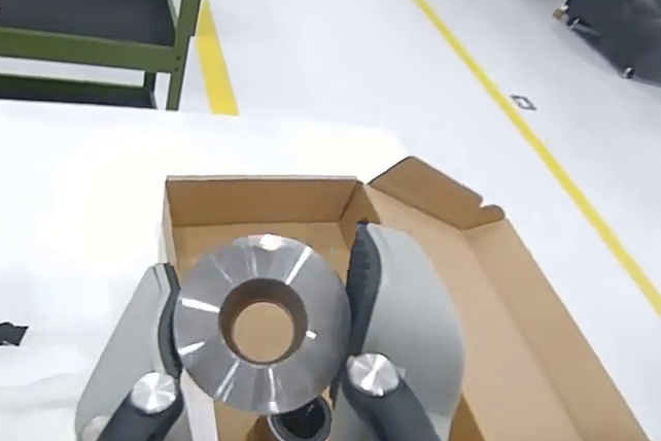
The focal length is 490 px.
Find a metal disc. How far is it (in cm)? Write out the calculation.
Location: (268, 280)
Edge pixels: (240, 409), (283, 237)
Apparent size = sqrt((283 - 240)^2 + (409 - 237)^2) = 177 px
Real size: about 4.0 cm
Depth = focal length * real size / apparent size = 490 * 4.0 / 177 = 11.1 cm
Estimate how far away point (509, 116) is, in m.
2.112
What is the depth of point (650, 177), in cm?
209.2
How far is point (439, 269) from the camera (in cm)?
51.2
